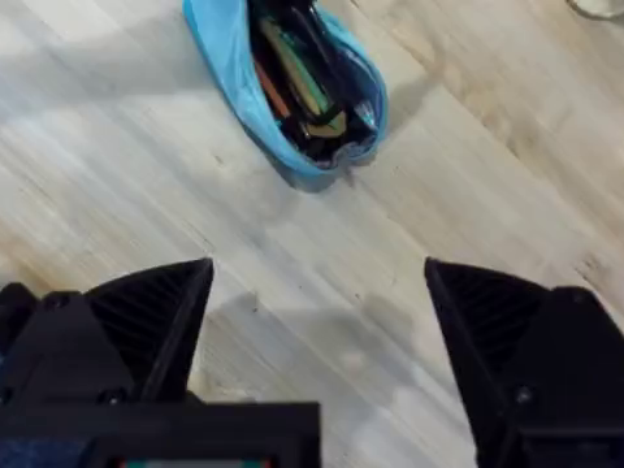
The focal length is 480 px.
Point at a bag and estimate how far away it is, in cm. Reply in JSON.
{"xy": [232, 96], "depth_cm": 39.3}
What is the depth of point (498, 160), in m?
0.48
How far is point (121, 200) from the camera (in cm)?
43.0
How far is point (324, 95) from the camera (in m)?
0.43
